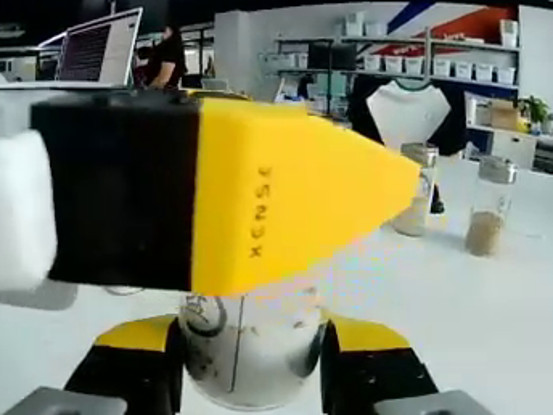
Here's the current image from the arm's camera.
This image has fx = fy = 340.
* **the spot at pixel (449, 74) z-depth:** 4083 millimeters
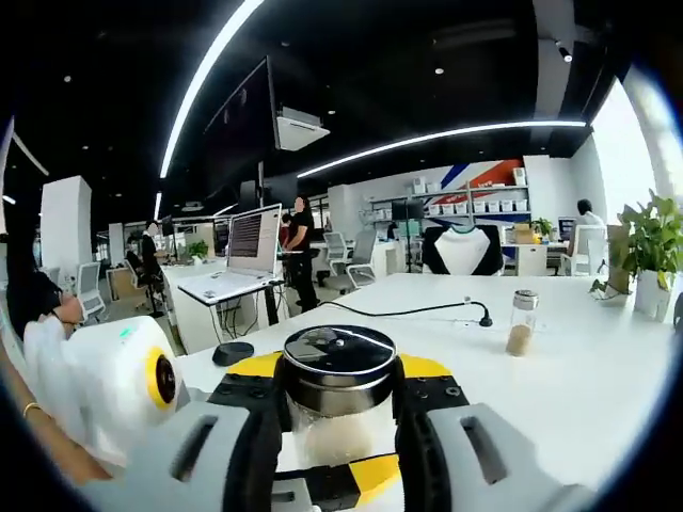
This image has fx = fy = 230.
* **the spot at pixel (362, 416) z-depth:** 85 millimeters
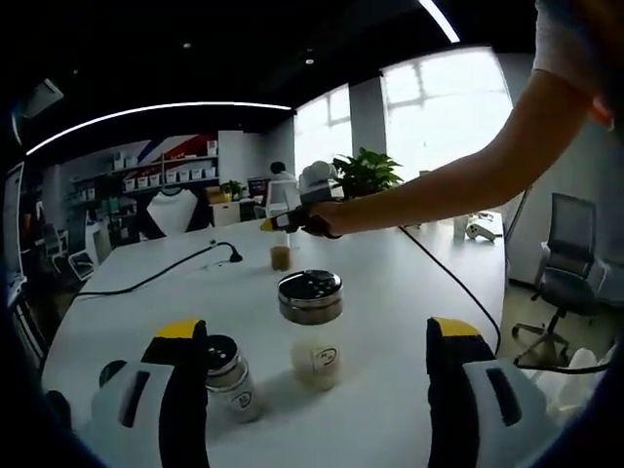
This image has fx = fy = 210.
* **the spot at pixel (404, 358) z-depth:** 196 millimeters
